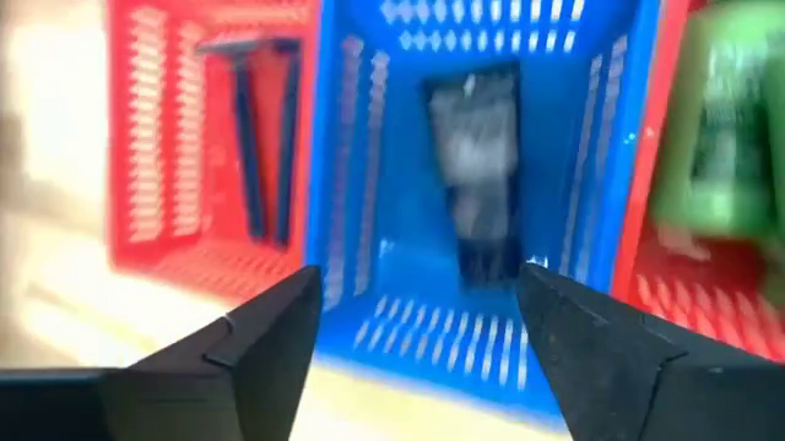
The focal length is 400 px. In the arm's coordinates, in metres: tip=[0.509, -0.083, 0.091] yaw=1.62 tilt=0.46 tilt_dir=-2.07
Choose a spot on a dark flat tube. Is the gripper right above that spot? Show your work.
Dark flat tube: at (475, 184)
Where the gripper would land: (479, 245)
Error right in the picture ≈ -0.003 m
Error up in the picture ≈ 0.027 m
Picture right, in the arm's axes = (cos(yaw), sin(yaw)) = (cos(1.62), sin(1.62)) = (-0.049, 0.999)
Picture up, in the arm's axes = (-sin(yaw), cos(yaw)) = (-0.999, -0.049)
Move = error right × picture right + error up × picture up = -0.003 × (-0.049, 0.999) + 0.027 × (-0.999, -0.049) = (-0.027, -0.004) m
Target = tip + move = (0.509, -0.083) + (-0.027, -0.004) = (0.482, -0.087) m
Length of the move = √((-0.027)² + (-0.004)²) = 0.027 m
Lined up (within 0.02 m)? 0.027 ≥ 0.02, so no
